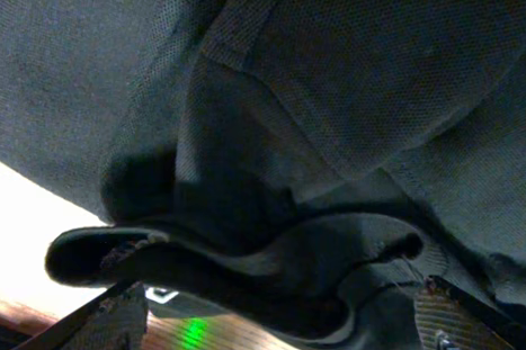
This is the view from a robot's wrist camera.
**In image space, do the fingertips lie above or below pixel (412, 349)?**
above

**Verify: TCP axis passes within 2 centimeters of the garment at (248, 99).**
no

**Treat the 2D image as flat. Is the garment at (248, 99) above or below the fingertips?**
above

